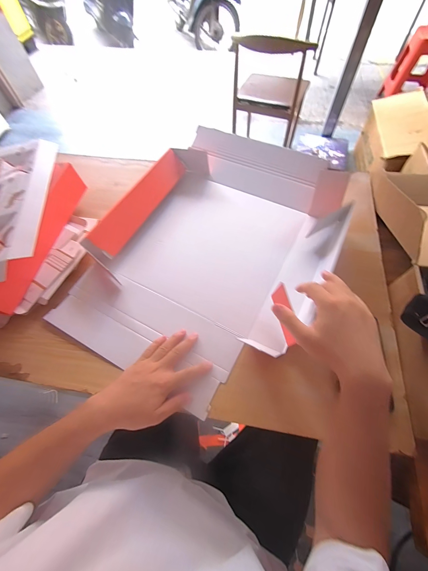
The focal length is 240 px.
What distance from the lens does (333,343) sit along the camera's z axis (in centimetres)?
29.4

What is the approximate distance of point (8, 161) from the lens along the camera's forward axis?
1.847ft

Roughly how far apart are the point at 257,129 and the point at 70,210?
1917 millimetres

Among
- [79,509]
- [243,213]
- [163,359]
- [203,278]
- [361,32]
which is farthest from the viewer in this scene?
[361,32]

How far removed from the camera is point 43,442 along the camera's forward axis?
13.58 inches

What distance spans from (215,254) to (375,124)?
5.274 ft

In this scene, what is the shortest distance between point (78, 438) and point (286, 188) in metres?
0.595

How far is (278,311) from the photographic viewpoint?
340 millimetres

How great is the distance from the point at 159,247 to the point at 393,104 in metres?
1.880

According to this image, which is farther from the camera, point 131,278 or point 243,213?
point 243,213

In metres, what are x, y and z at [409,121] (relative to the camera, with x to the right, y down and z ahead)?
(1.127, -0.944, 1.386)

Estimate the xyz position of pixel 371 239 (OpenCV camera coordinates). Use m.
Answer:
(0.333, -0.096, 0.509)

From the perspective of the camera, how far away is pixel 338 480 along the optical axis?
11.94 inches

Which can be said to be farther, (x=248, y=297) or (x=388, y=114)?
(x=388, y=114)

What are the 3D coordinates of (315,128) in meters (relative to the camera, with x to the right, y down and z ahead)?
(0.846, -1.304, 2.006)

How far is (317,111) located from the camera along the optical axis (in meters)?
2.099

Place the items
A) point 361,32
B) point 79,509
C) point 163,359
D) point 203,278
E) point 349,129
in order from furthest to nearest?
point 349,129
point 361,32
point 203,278
point 163,359
point 79,509

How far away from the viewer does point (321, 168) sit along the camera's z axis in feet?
1.634

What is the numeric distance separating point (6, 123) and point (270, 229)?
2502 mm

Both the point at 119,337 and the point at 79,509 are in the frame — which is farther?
the point at 119,337

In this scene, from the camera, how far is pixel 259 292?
0.482 metres

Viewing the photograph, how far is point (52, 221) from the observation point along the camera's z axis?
0.522 m

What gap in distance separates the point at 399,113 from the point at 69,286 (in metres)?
1.976
